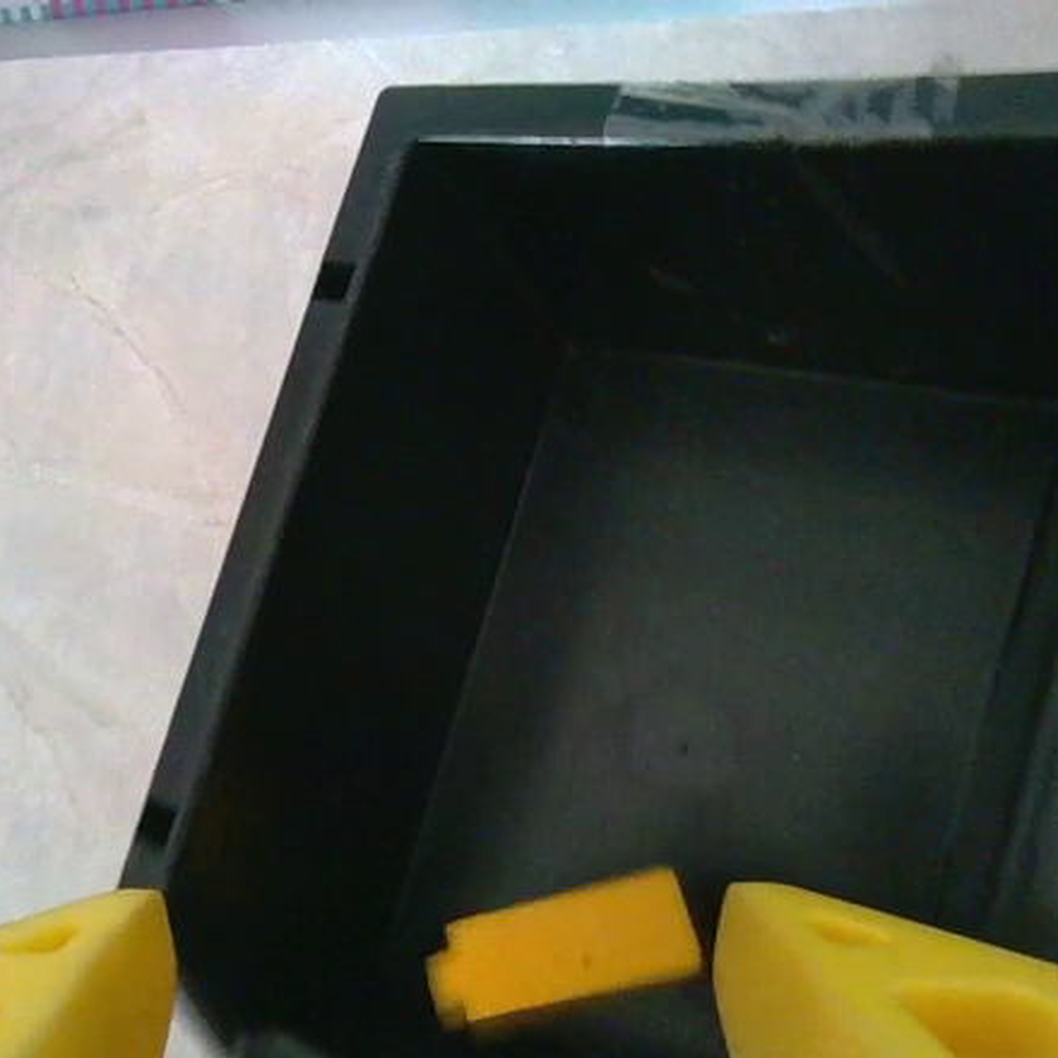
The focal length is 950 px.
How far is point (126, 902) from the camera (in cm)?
8.5
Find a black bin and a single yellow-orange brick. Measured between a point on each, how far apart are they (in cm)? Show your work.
Black bin: pixel (272, 604), depth ≈ 15.4 cm
Single yellow-orange brick: pixel (563, 946), depth ≈ 15.3 cm
Difference across the image ≈ 7.3 cm
Depth difference = 15.4 − 15.3 = 0.1 cm
Total distance = √(difference across the image² + depth difference²) = √(7.3² + 0.1²) = 7.3 cm
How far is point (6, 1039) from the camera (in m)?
0.064
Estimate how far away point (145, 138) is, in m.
0.303
